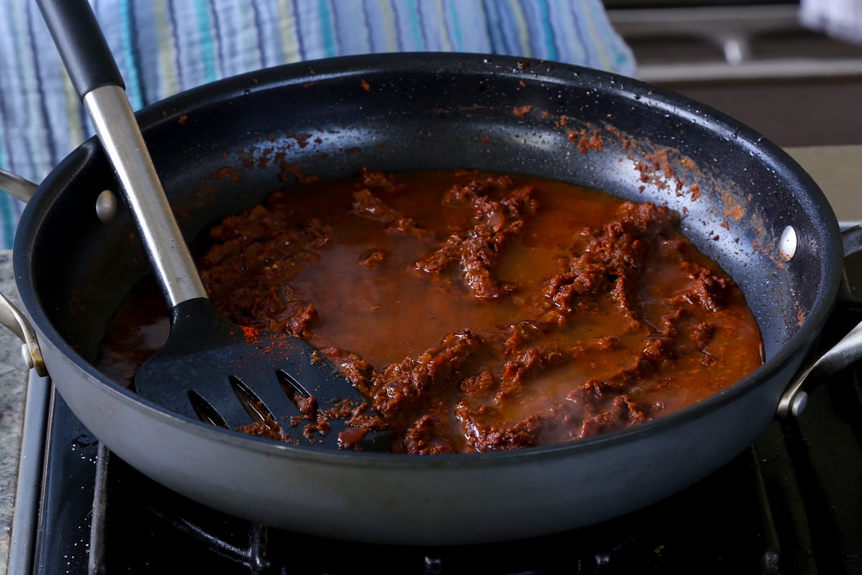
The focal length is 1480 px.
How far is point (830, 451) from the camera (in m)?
0.582
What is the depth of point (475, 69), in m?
0.710
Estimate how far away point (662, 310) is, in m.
0.635
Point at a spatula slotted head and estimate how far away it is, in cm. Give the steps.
Position in the image: (255, 383)
Edges: (159, 350), (386, 433)
Apparent span = √((386 - 159)² + (433 - 350)²) = 242 px
True span ≈ 9.1 cm
Distance from the camera = focal length · true span / apparent span = 1480 · 9.1 / 242 = 55.7 cm
